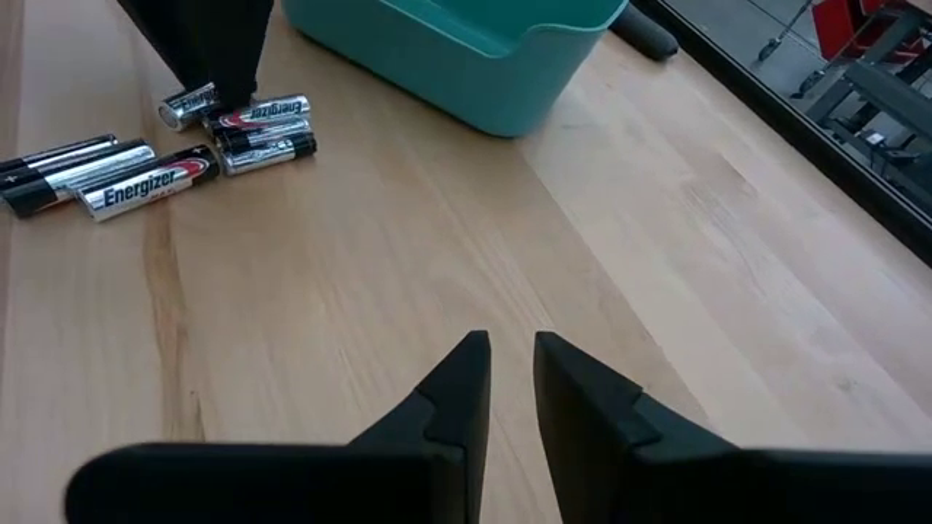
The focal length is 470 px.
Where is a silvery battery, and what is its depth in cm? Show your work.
Pixel: (182, 109)
Edges: (164, 120), (216, 94)
Apparent span = √((216 − 164)² + (120 − 94)²) = 58 px
Real span ≈ 2.6 cm
Depth = focal length × real span ÷ apparent span = 470 × 2.6 ÷ 58 = 21.1 cm
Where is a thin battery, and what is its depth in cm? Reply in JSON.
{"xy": [21, 169], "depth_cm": 16.9}
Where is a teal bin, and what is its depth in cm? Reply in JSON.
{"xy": [484, 56], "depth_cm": 24.4}
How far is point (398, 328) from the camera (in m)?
0.188
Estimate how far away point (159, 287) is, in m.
0.168
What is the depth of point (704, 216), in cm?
30.8
